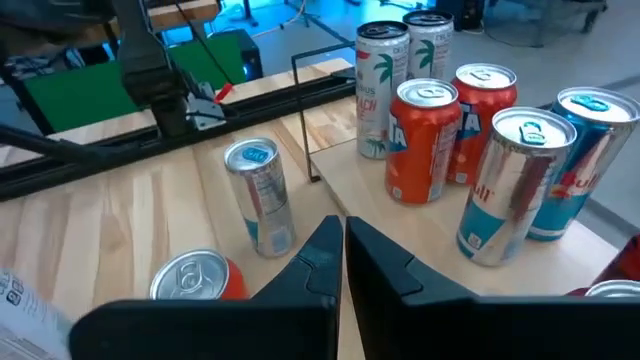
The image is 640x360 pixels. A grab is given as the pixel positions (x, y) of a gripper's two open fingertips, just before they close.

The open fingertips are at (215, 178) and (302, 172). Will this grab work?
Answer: Yes

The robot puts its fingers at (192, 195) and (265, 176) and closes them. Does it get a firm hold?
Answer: No

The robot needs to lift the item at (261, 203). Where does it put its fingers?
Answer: [[221, 187], [292, 168]]

